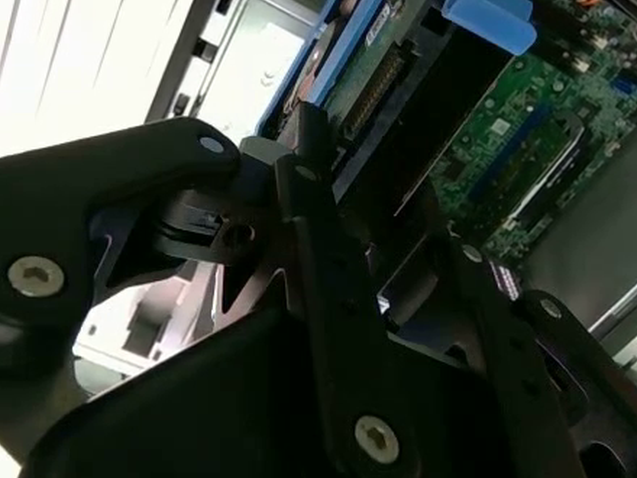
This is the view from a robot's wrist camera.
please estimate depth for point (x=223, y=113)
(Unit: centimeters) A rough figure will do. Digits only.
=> 34
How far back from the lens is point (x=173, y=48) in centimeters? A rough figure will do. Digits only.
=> 30
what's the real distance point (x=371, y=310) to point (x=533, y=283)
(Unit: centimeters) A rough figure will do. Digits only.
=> 48
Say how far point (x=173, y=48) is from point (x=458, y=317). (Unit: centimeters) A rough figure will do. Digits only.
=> 25
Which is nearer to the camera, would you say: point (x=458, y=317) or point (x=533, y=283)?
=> point (x=458, y=317)
